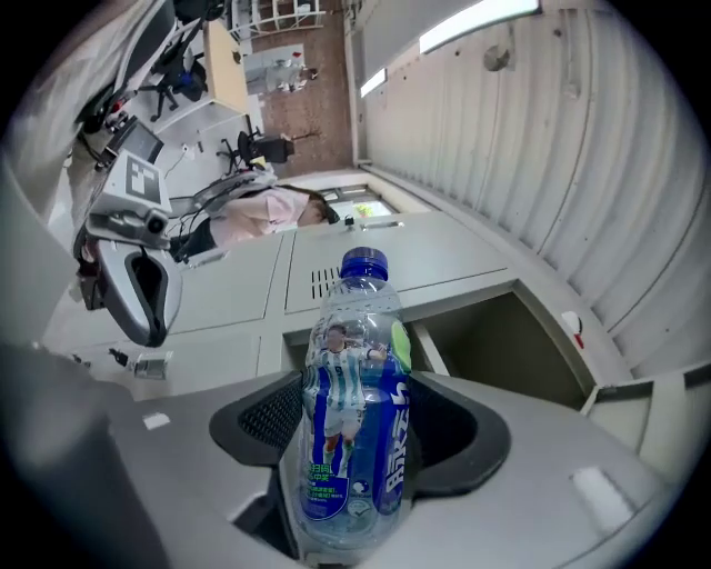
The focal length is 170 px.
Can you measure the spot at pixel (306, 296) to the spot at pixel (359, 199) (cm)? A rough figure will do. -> 303cm.
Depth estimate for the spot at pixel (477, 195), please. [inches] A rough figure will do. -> 48in.
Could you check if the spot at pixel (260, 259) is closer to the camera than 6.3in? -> Nope.
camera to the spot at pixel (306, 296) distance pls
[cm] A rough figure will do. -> 25cm.
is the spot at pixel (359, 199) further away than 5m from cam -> Nope.
